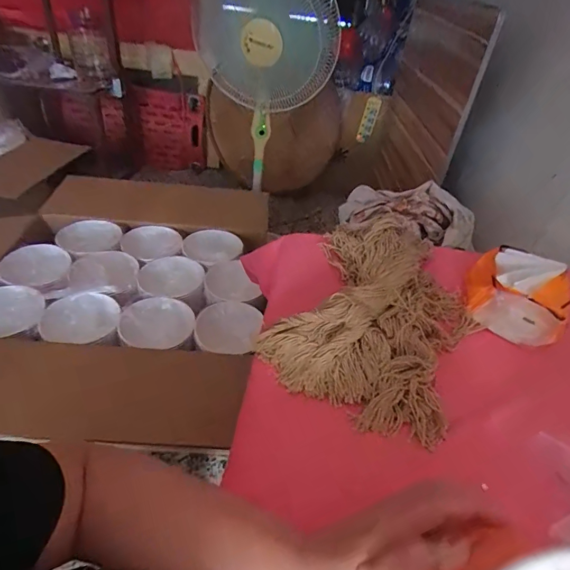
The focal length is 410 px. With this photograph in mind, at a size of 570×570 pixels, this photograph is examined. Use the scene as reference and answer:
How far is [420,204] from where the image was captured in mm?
1158

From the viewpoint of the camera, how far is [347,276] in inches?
23.65

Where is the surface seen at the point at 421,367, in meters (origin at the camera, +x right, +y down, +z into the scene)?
(0.149, 0.090, 0.447)

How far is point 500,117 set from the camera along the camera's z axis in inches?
49.78

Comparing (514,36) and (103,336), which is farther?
(514,36)

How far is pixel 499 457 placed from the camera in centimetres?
40.4

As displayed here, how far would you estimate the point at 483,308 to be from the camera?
55.6 cm

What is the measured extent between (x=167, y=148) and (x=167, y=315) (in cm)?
210.2

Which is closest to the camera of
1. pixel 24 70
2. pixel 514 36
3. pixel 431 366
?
pixel 431 366

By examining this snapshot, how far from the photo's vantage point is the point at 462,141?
4.578 ft

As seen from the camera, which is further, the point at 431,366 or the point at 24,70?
the point at 24,70

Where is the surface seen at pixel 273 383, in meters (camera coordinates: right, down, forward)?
(-0.013, 0.110, 0.454)

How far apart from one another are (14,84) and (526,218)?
7.791 ft

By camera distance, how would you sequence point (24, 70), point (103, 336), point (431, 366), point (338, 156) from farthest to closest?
1. point (338, 156)
2. point (24, 70)
3. point (103, 336)
4. point (431, 366)

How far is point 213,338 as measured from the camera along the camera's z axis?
91.1 centimetres

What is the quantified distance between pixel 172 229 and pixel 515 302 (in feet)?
3.136

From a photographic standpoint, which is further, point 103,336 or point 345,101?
point 345,101

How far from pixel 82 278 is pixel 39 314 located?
0.131m

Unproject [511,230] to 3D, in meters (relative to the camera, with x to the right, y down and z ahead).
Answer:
(0.626, -0.150, 1.126)

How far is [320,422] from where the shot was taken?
1.400 feet

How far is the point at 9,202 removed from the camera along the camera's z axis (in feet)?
4.032

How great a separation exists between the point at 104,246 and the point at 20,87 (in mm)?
1430

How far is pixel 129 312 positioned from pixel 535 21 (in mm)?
1318
